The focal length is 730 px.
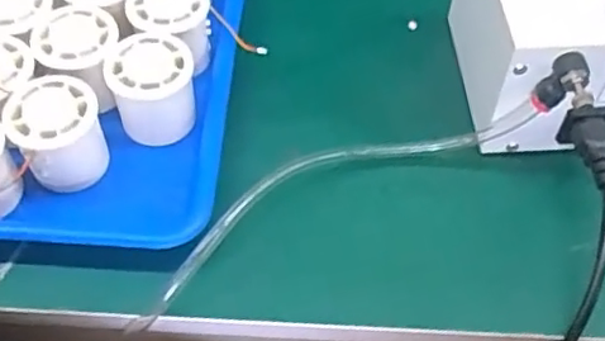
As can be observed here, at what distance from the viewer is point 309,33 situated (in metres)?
0.566

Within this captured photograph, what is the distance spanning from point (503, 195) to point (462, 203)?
0.088 feet

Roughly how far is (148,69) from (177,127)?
0.045 m

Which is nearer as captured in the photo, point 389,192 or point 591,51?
point 591,51

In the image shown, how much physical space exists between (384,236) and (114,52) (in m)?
0.213

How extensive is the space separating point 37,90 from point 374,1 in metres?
0.267

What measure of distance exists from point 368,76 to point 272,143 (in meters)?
0.091

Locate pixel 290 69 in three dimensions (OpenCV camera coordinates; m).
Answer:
(-0.009, -0.075, 0.544)

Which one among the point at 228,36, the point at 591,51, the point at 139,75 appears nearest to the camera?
the point at 591,51

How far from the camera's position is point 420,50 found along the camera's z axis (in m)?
0.543

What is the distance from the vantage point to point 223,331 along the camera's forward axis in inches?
17.17

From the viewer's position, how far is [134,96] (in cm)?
45.5

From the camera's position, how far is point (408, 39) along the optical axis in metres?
0.548

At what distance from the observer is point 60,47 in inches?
18.65

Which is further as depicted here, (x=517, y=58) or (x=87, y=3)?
(x=87, y=3)

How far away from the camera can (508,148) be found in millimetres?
490

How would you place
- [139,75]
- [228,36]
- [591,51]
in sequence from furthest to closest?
[228,36] → [139,75] → [591,51]

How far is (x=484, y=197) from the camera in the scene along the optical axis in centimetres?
48.6

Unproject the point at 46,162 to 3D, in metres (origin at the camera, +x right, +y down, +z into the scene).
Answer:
(-0.160, -0.005, 0.450)

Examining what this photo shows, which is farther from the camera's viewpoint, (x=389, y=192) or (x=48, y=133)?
(x=389, y=192)

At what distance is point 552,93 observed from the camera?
1.419 ft

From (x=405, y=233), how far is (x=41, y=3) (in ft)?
0.957

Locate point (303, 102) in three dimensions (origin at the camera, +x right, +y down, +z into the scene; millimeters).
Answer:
(0, -49, 525)
